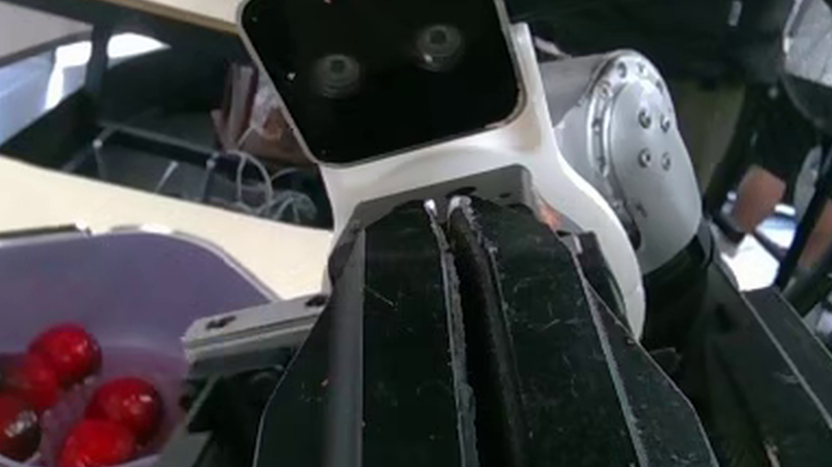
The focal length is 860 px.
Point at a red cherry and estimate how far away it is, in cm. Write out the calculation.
Position in the image: (98, 444)
Edge pixels: (64, 445), (135, 445)
Span in the image = 135 - 64 = 71 px
Real span ≈ 2.8 cm
Distance = focal length × real span / span in the image = 860 × 2.8 / 71 = 33.9 cm
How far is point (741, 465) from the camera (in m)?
0.078
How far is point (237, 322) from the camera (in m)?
0.147
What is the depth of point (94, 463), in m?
0.333
